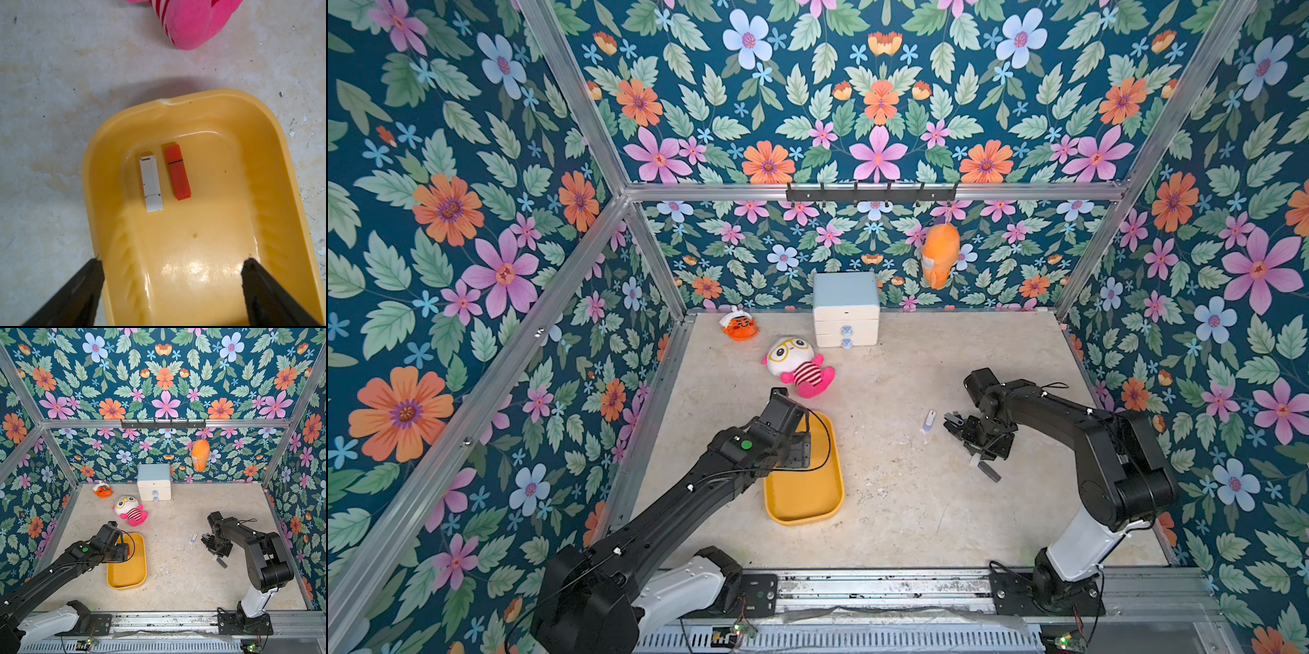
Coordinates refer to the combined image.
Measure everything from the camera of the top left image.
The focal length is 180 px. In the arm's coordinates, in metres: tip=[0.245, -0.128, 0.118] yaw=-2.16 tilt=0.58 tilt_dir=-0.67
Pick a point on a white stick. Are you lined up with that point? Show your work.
White stick: pixel (151, 183)
Spot straight below the gripper: (172, 224)
Gap right in the picture: about -0.023 m
Gap up in the picture: about 0.041 m
Picture right, in the arm's axes = (cos(yaw), sin(yaw)) = (cos(-2.16), sin(-2.16)) = (-0.556, -0.831)
Picture up, in the arm's axes = (-sin(yaw), cos(yaw)) = (0.831, -0.556)
Move = gap right * picture right + gap up * picture up = -0.023 * (-0.556, -0.831) + 0.041 * (0.831, -0.556) = (0.047, -0.004) m
Target = tip + move = (0.245, -0.128) + (0.047, -0.004) = (0.292, -0.132) m
Distance to move = sqrt(0.047^2 + (-0.004)^2) = 0.047 m
Lined up (within 0.02 m)? 0.047 >= 0.02, so no
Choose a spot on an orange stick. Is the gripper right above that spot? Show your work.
Orange stick: pixel (178, 172)
Spot straight below the gripper: (172, 224)
Gap right in the picture: about 0.006 m
Gap up in the picture: about 0.052 m
Picture right, in the arm's axes = (cos(yaw), sin(yaw)) = (cos(-2.16), sin(-2.16)) = (-0.556, -0.831)
Picture up, in the arm's axes = (-sin(yaw), cos(yaw)) = (0.831, -0.556)
Move = gap right * picture right + gap up * picture up = 0.006 * (-0.556, -0.831) + 0.052 * (0.831, -0.556) = (0.040, -0.034) m
Target = tip + move = (0.245, -0.128) + (0.040, -0.034) = (0.285, -0.162) m
Distance to move = sqrt(0.040^2 + (-0.034)^2) = 0.052 m
Lined up (within 0.02 m)? 0.052 >= 0.02, so no
